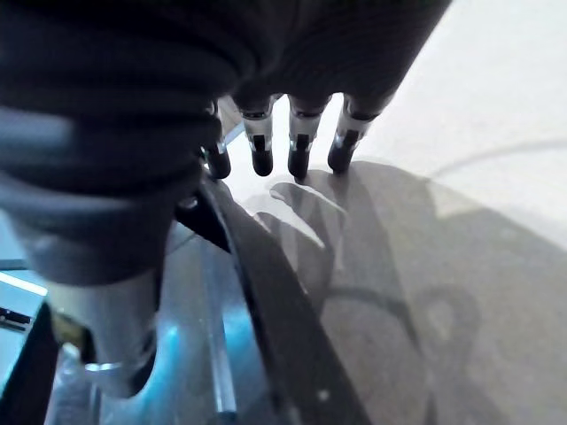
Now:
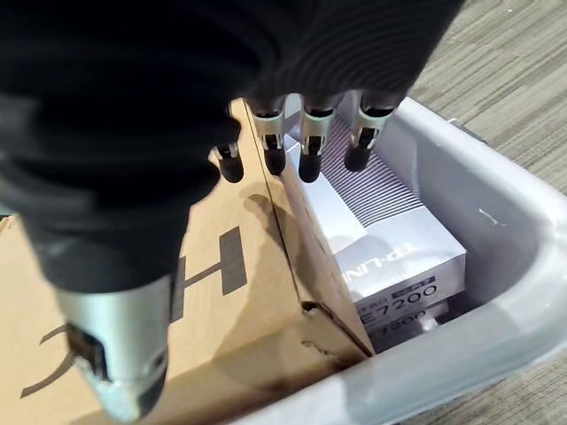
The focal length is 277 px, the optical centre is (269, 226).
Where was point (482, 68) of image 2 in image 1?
out of view
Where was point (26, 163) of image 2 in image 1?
on the gripper
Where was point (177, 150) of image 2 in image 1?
on the gripper
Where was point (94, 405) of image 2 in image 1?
out of view
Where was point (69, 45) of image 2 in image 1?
on the gripper
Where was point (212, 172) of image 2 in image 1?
on the gripper
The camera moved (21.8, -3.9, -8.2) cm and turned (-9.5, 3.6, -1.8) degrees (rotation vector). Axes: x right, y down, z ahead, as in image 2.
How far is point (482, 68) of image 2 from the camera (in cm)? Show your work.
In image 1: out of view, so can't triangulate
Estimated depth ≈ 76.4 cm
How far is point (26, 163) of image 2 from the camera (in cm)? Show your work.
In image 1: it moves with the camera, so can't triangulate
Estimated depth ≈ 5.1 cm
